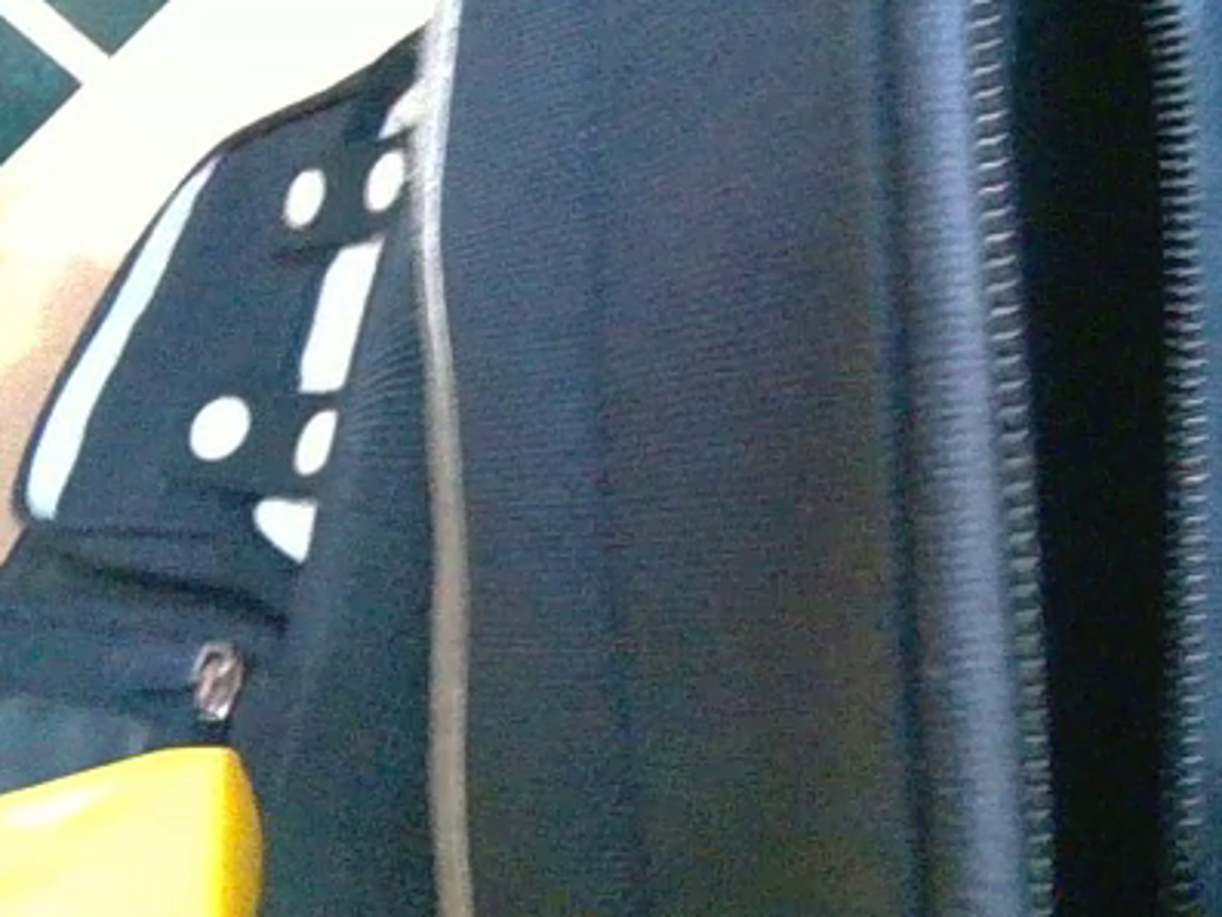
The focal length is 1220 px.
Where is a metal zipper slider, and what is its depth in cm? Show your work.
Pixel: (223, 666)
Opposite edges: (218, 641), (218, 721)
Span in pixels = 721 - 641 = 80 px
True span ≈ 1.7 cm
Depth = focal length × true span / span in pixels = 1220 × 1.7 / 80 = 25.9 cm
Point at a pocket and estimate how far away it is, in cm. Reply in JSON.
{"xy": [10, 696], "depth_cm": 27.2}
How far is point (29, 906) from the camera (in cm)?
6.8
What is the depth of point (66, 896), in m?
0.07
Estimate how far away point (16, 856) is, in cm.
7.3
